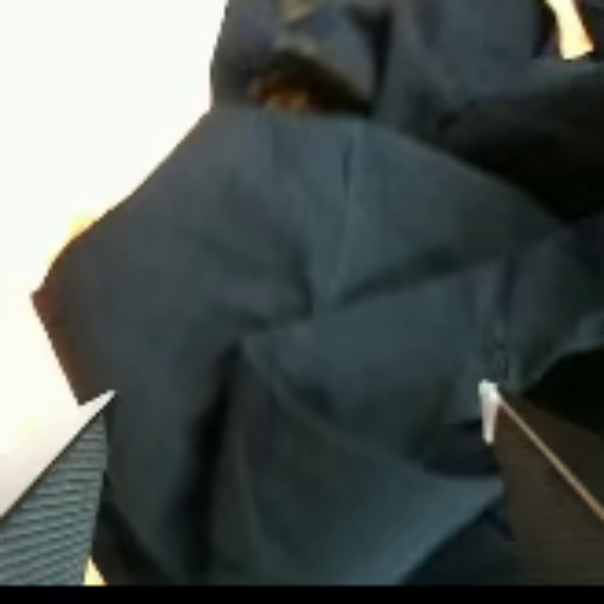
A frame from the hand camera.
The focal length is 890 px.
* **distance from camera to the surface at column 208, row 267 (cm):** 33.3
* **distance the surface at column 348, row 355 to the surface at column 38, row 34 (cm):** 17.1
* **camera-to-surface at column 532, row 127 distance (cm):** 37.5
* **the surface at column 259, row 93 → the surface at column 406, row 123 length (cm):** 6.8
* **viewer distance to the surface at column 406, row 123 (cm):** 39.6
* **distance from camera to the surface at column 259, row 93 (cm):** 38.0
